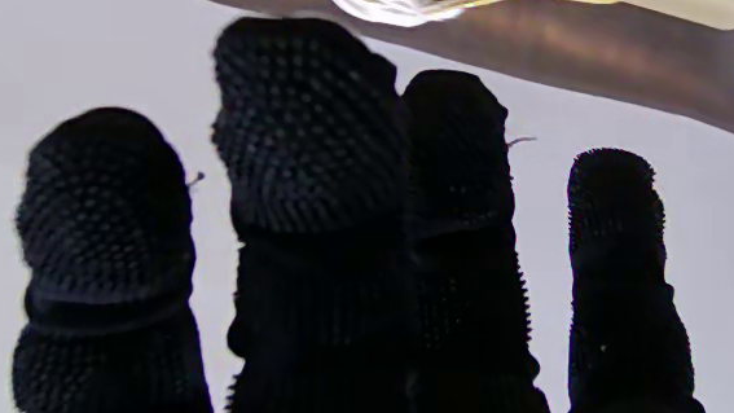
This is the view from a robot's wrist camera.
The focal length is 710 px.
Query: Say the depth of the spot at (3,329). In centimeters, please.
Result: 34.7 cm.
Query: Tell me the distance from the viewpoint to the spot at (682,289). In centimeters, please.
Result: 41.7 cm.
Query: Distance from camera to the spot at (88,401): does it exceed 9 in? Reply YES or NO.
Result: NO.
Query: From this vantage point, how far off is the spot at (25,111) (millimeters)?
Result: 342 mm.
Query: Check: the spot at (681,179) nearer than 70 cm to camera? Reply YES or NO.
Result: YES.
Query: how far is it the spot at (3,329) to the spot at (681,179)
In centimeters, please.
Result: 37.2 cm.
